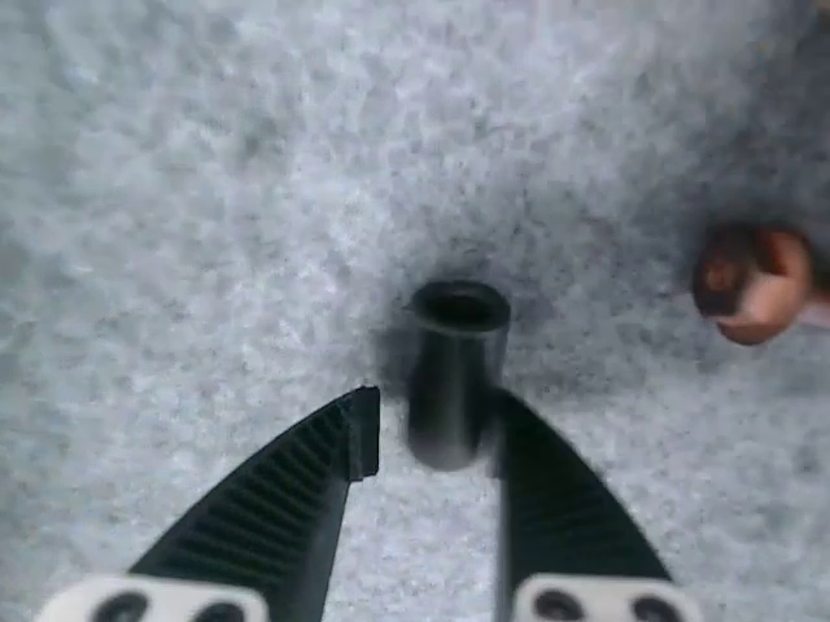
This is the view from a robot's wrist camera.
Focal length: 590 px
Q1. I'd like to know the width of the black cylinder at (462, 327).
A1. 1.7 cm.

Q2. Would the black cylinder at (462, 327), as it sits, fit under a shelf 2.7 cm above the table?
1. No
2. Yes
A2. 2

